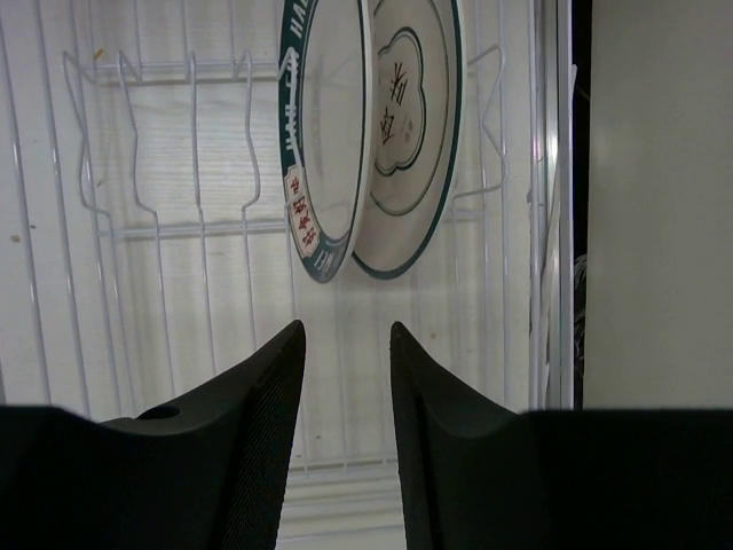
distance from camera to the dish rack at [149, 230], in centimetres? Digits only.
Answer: 33.2
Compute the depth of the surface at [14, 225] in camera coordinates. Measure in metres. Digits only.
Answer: 0.324
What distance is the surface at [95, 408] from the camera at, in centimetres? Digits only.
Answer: 34.4
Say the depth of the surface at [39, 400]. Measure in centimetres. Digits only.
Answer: 34.0
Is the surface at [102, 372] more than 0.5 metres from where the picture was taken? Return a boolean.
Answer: false
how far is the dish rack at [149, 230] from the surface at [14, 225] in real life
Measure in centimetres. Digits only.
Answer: 9.6
